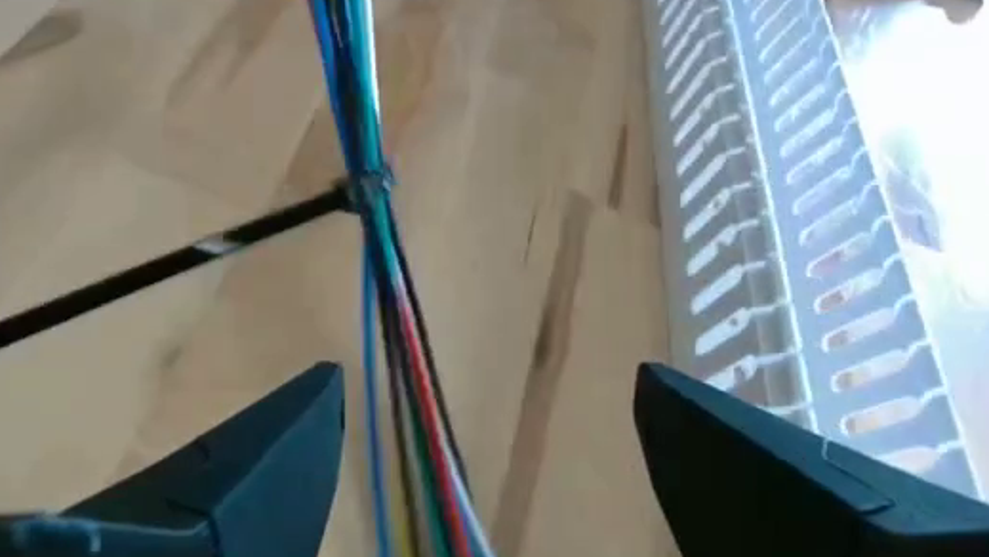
Query: Report the distance the ziptie near (113, 294) lies ahead of the fingertips along the gripper's heading.
Result: 50 millimeters
Query: quick check: the ziptie near (113, 294) left or right of the tool tip
Result: left
